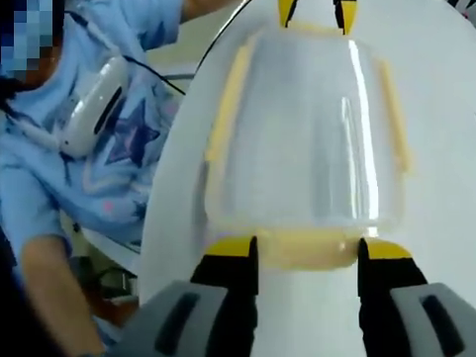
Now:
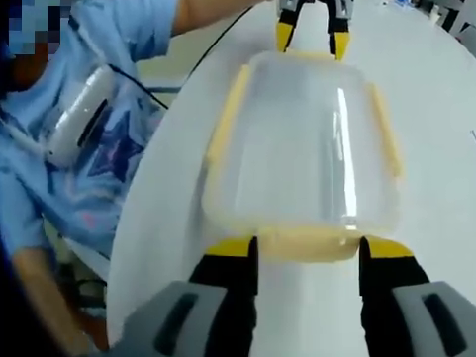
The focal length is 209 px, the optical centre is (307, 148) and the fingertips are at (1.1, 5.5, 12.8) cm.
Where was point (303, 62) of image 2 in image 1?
[308, 38]
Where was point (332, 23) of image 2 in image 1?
out of view
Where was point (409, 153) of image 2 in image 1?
[412, 135]
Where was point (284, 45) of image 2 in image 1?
[286, 18]
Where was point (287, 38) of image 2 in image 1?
[289, 9]
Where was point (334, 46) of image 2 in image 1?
[342, 18]
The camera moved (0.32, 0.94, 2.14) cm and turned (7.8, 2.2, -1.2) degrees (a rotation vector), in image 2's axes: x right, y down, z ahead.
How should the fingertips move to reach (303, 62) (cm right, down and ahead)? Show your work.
In image 1: (308, 38)
Lens distortion: too large to triangulate
Estimated depth: about 25.1 cm
Right of the camera: about -0.6 cm
Down from the camera: about -10.9 cm
From the fingertips = (right, down, depth) - fingertips = (-0.6, -10.9, 25.1) - (1.1, 5.5, 12.8) = (-1.7, -16.4, 12.3) cm
Between the fingers? no
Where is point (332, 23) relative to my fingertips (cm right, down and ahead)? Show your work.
In image 1: out of view, so can't triangulate
Estimated depth: about 24.0 cm
Right of the camera: about 3.2 cm
Down from the camera: about -16.6 cm
From the fingertips = (right, down, depth) - fingertips = (3.2, -16.6, 24.0) - (1.1, 5.5, 12.8) = (2.1, -22.1, 11.2) cm
Between the fingers? no
